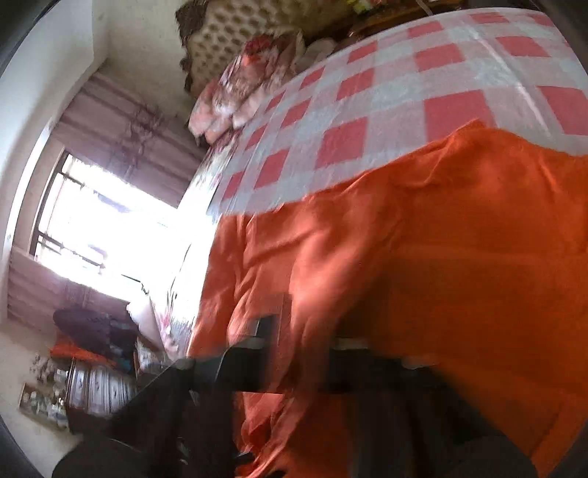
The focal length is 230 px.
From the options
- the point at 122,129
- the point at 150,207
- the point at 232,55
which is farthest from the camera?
the point at 150,207

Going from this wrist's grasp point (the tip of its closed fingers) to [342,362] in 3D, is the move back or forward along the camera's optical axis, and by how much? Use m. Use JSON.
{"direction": "back", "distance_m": 0.053}

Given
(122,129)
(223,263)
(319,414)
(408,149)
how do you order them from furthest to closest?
(122,129), (223,263), (408,149), (319,414)

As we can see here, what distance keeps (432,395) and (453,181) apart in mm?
101

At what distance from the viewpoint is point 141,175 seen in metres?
2.128

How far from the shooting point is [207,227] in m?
0.381

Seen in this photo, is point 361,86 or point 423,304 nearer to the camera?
point 423,304

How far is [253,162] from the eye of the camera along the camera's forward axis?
1.112 ft

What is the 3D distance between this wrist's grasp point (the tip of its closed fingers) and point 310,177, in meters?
0.132

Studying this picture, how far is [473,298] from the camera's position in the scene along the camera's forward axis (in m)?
0.074

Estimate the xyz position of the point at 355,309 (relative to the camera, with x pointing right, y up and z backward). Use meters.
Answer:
(0.032, -0.033, -0.114)

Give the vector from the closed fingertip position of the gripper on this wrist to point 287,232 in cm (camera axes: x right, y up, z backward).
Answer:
(-0.7, 4.6, -3.9)

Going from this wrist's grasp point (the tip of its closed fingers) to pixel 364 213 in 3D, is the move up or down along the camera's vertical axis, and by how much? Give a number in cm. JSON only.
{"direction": "up", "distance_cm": 5.5}

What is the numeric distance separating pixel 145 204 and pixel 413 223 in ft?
10.051

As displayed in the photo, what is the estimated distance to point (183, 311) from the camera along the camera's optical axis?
335mm

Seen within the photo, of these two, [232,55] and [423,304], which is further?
[232,55]

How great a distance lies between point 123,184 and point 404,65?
294.0 cm

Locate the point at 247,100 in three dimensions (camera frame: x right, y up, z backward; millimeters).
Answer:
(-277, 825, -1087)

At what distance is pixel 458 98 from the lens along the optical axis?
113 millimetres

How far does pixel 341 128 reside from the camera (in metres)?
0.204

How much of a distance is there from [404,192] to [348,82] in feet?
0.693

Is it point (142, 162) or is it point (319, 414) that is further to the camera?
point (142, 162)

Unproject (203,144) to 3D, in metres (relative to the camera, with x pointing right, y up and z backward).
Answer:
(-1.078, 1.174, -2.304)

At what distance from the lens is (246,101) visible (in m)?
1.099

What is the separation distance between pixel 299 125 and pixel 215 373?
29.7 cm

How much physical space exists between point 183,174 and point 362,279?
2.819 m

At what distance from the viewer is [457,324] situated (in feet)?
0.250
